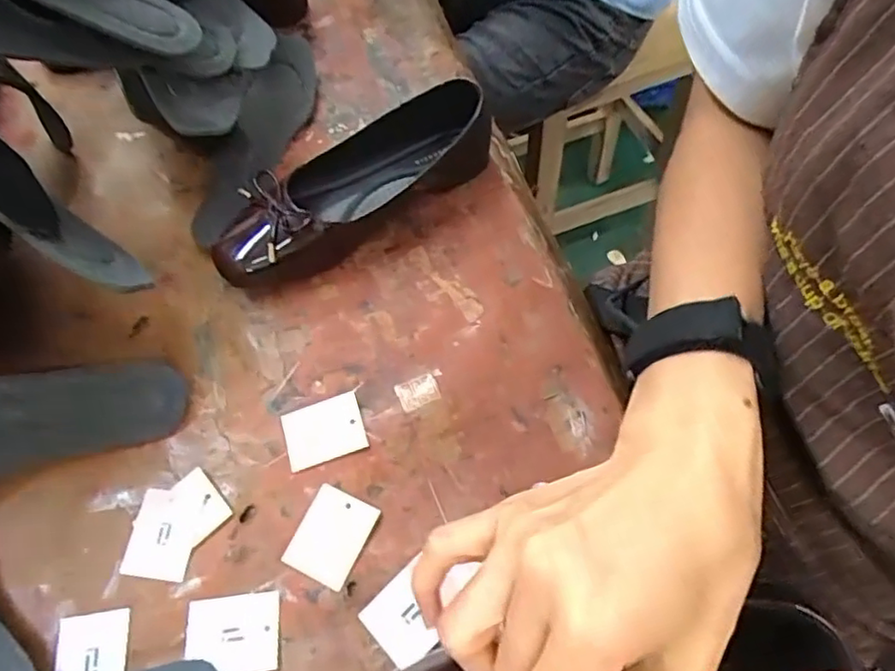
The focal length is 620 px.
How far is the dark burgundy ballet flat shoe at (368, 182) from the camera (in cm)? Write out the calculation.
Edges: (212, 260), (490, 122)
Real span across the line of sight ≈ 23.6 cm
Span in the image = √((490 − 212)² + (260 − 122)²) = 310 px
Depth = focal length × real span / span in the image = 620 × 23.6 / 310 = 47.2 cm
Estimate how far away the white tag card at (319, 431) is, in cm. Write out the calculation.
Edges: (286, 445), (362, 418)
Real span across the line of sight ≈ 5.2 cm
Span in the image = √((362 − 286)² + (445 − 418)²) = 81 px
Depth = focal length × real span / span in the image = 620 × 5.2 / 81 = 39.8 cm
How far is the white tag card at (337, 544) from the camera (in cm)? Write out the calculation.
Edges: (352, 495), (310, 578)
Real span across the line of sight ≈ 5.5 cm
Span in the image = √((352 − 310)² + (578 − 495)²) = 93 px
Depth = focal length × real span / span in the image = 620 × 5.5 / 93 = 36.7 cm
